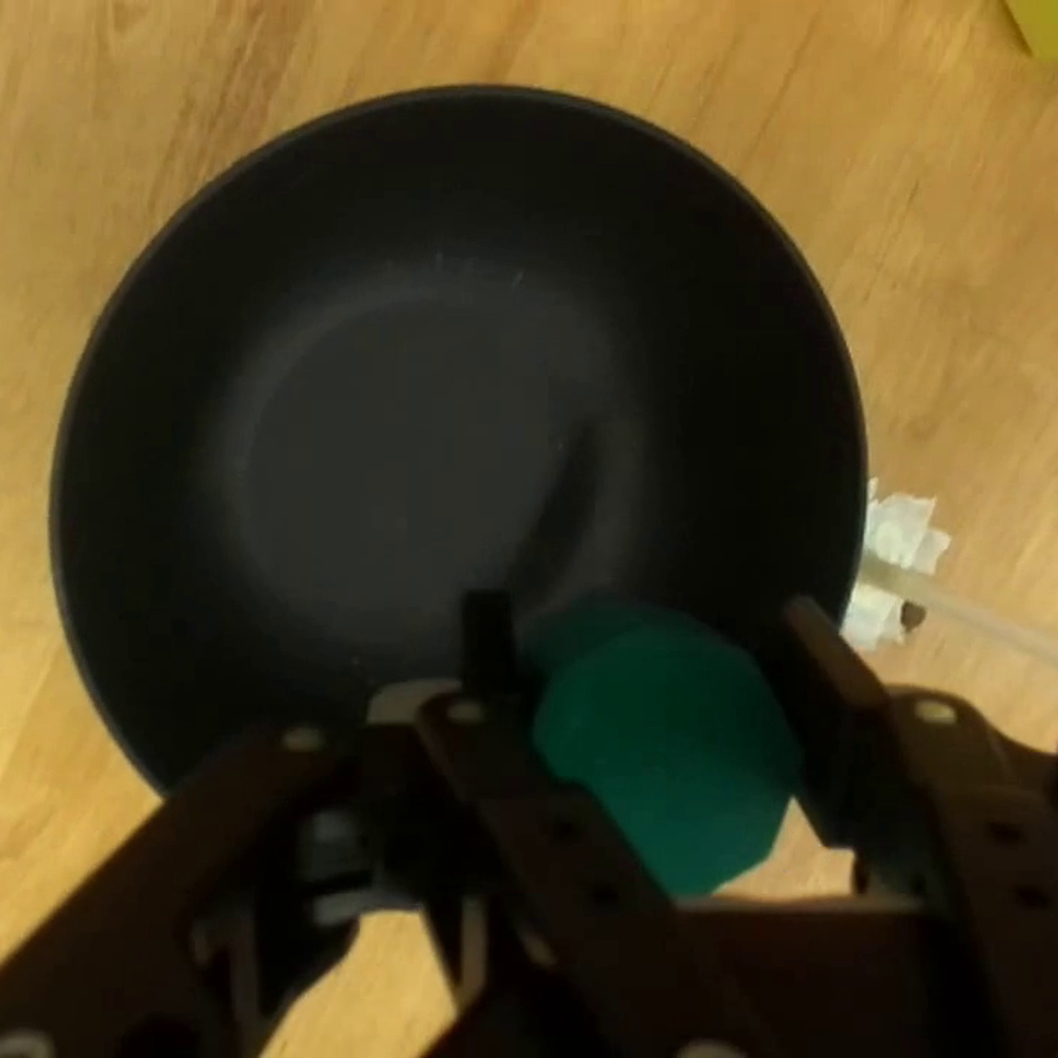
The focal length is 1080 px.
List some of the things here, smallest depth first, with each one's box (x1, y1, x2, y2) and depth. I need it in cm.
- black bowl: [51, 87, 866, 789], 27.4 cm
- crumpled white paper: [842, 479, 951, 652], 31.7 cm

